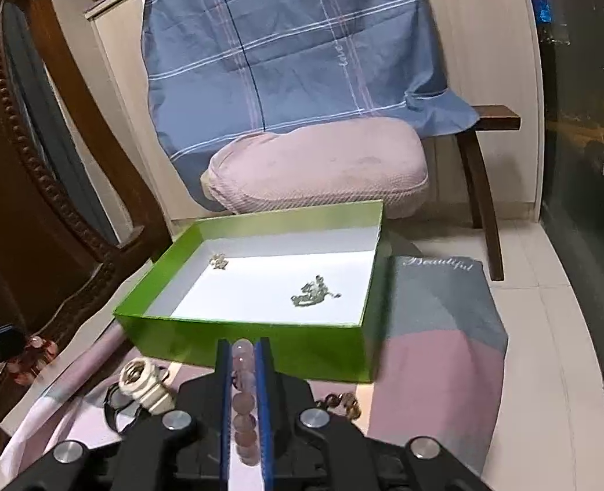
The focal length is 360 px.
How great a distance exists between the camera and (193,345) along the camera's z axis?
330mm

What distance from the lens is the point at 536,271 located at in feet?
3.042

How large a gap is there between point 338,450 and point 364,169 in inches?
18.65

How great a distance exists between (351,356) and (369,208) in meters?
0.198

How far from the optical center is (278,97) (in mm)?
1035

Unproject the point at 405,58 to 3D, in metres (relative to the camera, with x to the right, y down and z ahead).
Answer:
(0.316, -0.535, 0.906)

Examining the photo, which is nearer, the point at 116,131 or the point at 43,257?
the point at 43,257

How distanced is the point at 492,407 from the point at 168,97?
117.0 centimetres

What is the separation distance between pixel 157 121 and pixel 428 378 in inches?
42.49

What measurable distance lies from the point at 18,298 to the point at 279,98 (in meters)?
0.934

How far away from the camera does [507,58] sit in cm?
85.5

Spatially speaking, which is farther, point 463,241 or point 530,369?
point 463,241

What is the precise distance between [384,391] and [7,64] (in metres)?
0.552

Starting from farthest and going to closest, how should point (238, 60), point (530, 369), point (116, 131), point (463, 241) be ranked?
point (116, 131) > point (463, 241) > point (238, 60) > point (530, 369)

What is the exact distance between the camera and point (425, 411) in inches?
9.88

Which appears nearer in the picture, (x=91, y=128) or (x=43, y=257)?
(x=43, y=257)

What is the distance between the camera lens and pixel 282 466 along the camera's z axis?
63 millimetres

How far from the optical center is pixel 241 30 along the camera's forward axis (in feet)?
3.158

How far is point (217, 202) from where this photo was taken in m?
0.646

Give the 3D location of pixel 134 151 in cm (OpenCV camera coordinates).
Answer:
(-69.7, -41.1, 136.4)

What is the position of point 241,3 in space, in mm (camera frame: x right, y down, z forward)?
(-157, -756, 917)

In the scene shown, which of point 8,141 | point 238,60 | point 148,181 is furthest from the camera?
point 148,181

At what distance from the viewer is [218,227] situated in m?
0.499
